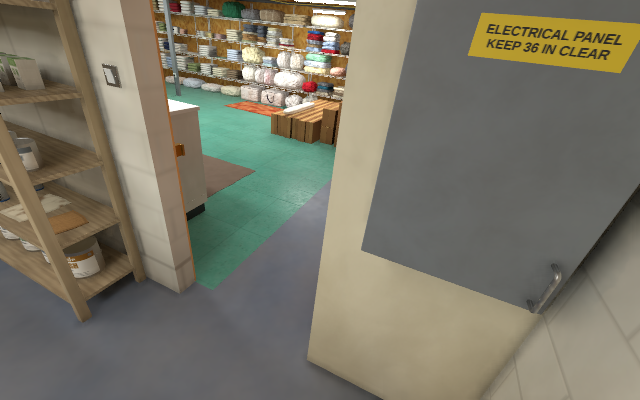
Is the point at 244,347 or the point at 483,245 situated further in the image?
the point at 244,347

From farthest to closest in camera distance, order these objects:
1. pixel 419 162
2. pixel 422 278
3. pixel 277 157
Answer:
pixel 277 157
pixel 422 278
pixel 419 162

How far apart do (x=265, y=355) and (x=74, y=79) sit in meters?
1.57

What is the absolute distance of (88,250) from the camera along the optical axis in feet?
5.08

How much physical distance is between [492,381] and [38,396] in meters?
1.88

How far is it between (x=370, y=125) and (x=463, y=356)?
913 mm

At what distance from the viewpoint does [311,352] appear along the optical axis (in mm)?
1423

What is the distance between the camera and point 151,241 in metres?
1.62

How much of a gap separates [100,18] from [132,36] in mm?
142

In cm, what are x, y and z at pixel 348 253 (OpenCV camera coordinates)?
(10.8, 20.3, 105.3)

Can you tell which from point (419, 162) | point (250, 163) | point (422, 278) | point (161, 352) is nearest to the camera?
point (419, 162)

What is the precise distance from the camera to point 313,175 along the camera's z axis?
3.48 meters

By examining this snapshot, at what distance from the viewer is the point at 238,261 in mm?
2043

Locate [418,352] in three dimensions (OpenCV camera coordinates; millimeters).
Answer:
(396, 613, 1117)

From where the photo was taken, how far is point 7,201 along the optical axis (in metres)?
1.56

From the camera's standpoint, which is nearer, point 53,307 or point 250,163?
point 53,307

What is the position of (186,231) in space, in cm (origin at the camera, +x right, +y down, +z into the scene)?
(-78.6, 18.5, 163.7)

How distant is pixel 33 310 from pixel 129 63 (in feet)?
4.90

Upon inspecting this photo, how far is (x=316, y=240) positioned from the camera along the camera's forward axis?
92.72 inches

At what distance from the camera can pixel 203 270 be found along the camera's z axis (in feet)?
6.34

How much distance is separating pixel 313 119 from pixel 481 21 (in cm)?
416.8

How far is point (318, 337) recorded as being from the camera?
134.6 cm

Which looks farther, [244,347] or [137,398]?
[244,347]
